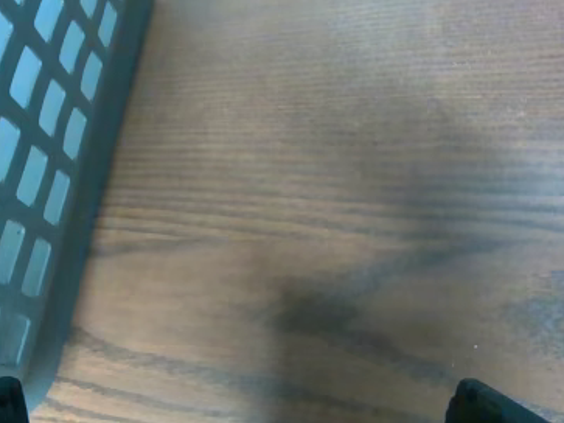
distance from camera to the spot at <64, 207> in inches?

Maybe 9.2 in.

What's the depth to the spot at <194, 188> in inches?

10.7 in from the camera.

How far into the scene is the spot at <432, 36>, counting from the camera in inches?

The spot at <432, 36> sits about 11.1 in away.

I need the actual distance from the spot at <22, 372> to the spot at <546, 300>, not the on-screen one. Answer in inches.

Looks like 8.9 in.

